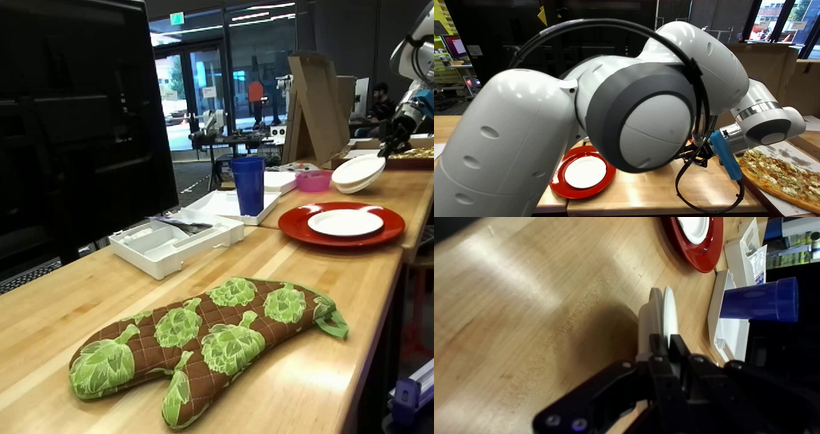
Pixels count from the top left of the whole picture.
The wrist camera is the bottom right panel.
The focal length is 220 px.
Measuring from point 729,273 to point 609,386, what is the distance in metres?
0.517

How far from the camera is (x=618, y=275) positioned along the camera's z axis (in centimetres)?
27.0

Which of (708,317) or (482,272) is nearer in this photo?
(482,272)

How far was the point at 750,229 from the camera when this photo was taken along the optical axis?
0.634 meters

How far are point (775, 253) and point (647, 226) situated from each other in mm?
4797

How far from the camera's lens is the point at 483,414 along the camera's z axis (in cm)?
16.2

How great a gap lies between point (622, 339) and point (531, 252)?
0.140m

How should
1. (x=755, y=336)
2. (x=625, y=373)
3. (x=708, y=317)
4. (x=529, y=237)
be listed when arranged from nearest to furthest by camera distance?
(x=625, y=373), (x=529, y=237), (x=708, y=317), (x=755, y=336)

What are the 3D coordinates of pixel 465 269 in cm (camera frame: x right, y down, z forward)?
(-11.2, -3.9, 15.4)

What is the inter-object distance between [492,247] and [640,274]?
0.183m

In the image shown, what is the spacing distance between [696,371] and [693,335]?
0.326 metres

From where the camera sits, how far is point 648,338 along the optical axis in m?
0.184

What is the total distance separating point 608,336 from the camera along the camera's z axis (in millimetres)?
256

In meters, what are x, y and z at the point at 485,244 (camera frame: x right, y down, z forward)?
(-0.104, -0.060, 0.164)

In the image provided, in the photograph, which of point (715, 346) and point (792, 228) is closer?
point (715, 346)

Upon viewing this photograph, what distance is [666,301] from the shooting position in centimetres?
18.1

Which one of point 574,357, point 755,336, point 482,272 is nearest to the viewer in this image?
point 482,272

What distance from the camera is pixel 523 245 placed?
18.4cm

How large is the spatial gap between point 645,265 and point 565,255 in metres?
0.132

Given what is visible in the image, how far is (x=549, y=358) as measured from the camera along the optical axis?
0.660ft

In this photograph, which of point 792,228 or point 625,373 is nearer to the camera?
point 625,373

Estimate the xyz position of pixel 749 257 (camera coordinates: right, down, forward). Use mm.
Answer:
(328, -182, 592)

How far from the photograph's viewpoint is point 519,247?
0.182m
